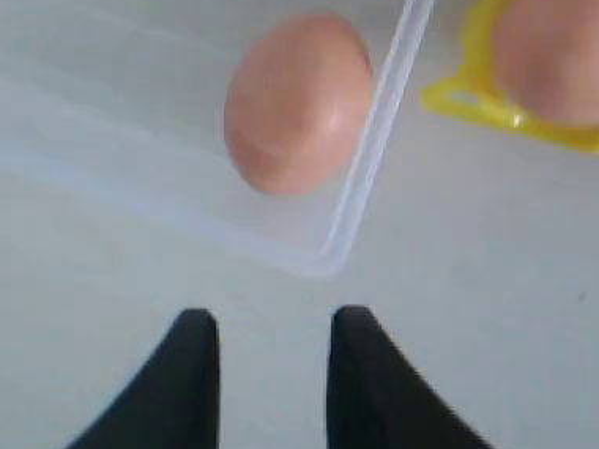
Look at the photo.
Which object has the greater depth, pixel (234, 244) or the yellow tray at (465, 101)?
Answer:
Pixel (234, 244)
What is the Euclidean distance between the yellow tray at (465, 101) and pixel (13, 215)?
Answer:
Approximately 0.176 m
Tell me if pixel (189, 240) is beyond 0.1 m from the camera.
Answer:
Yes
